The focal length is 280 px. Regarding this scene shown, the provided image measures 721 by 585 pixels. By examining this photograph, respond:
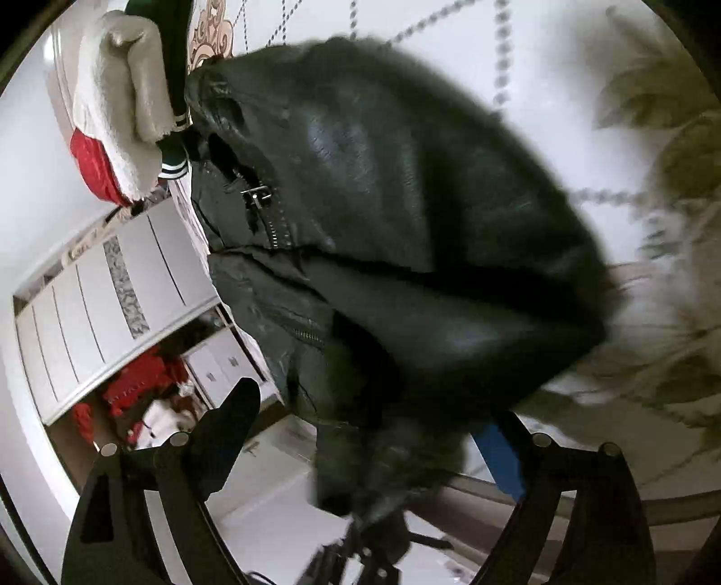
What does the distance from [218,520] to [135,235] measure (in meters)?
3.557

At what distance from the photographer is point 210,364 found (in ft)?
5.322

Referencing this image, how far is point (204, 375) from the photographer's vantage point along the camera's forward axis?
5.224 feet

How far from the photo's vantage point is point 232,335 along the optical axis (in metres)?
1.703

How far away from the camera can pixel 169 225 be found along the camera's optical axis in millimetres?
1602

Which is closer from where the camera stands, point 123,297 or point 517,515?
point 517,515

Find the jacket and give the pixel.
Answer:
(405,233)

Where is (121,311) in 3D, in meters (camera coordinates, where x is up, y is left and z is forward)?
(-0.034, 1.616, 1.385)

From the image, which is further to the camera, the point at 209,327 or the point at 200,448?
the point at 209,327

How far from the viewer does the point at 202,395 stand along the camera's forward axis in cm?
155.5

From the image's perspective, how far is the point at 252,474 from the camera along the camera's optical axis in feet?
9.419

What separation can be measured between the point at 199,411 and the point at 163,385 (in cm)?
32.0

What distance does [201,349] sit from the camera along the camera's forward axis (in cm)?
161.7

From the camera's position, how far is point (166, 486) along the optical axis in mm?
45

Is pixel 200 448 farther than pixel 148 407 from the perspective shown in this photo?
No

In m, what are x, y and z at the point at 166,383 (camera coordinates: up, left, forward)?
(-0.532, 1.322, 1.539)

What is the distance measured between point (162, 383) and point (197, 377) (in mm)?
310

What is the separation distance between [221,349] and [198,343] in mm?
165
